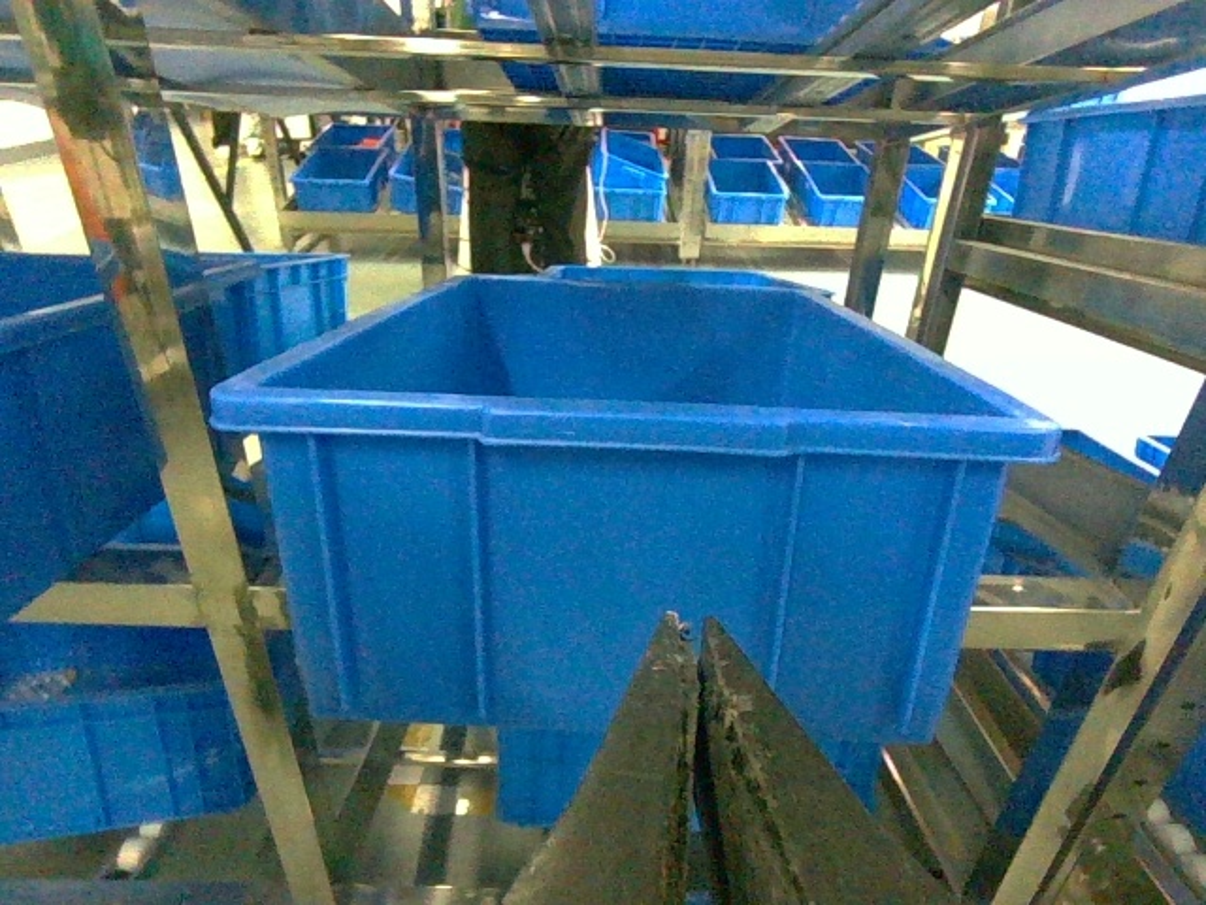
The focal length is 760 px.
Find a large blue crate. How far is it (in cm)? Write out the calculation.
Position in the image: (517, 462)
Edge pixels: (272, 493), (992, 517)
Size in pixels = √((992 − 272)² + (517 − 493)²) = 720 px
Real size ≈ 30.3 cm
Distance from the camera = focal length × real size / size in pixels = 760 × 30.3 / 720 = 32.0 cm
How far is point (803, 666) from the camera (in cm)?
34.7
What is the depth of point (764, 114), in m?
0.855
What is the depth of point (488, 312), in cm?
75.0
